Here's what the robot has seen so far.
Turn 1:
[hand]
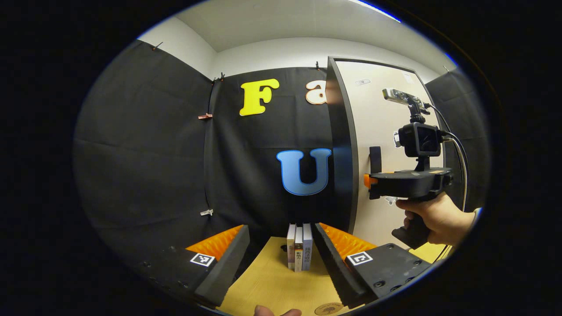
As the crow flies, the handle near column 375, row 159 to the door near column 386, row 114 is 16.4 centimetres.
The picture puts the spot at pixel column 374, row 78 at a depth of 29.5 centimetres.
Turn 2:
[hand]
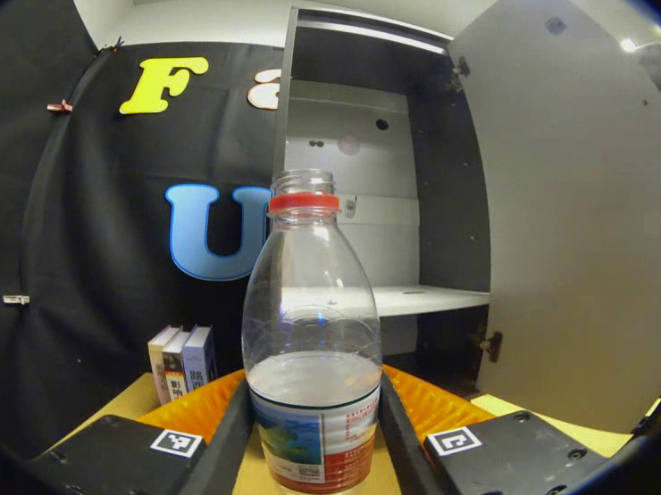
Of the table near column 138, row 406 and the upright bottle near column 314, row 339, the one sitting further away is the table.
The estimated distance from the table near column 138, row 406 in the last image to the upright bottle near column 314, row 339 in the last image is 70.1 centimetres.
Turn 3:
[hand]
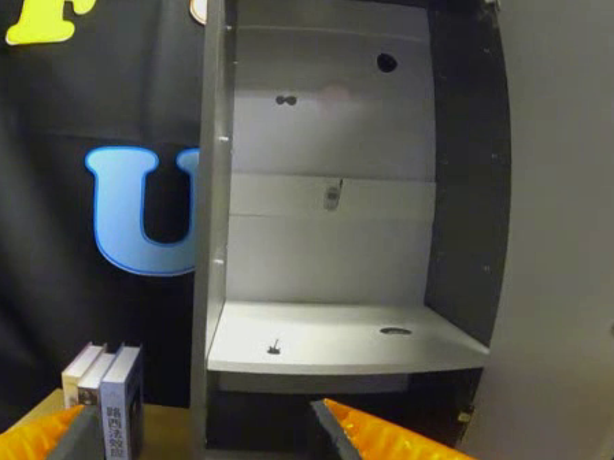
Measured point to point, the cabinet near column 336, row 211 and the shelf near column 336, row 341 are 27.2 centimetres apart.
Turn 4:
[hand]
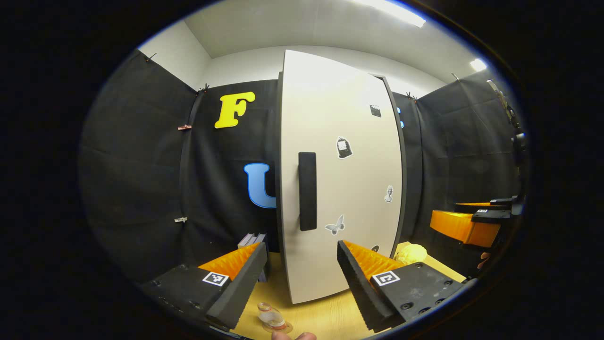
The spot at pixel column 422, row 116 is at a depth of 101.3 centimetres.
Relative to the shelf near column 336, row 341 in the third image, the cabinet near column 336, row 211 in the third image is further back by 18.4 centimetres.
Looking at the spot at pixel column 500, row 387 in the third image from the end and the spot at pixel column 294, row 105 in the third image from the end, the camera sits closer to the spot at pixel column 500, row 387 in the third image from the end.
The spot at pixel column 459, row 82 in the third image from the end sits 47.0 centimetres from the camera.
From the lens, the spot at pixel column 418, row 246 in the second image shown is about 70.4 centimetres away.
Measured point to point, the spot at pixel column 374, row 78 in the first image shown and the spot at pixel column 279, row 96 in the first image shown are 65.3 centimetres apart.
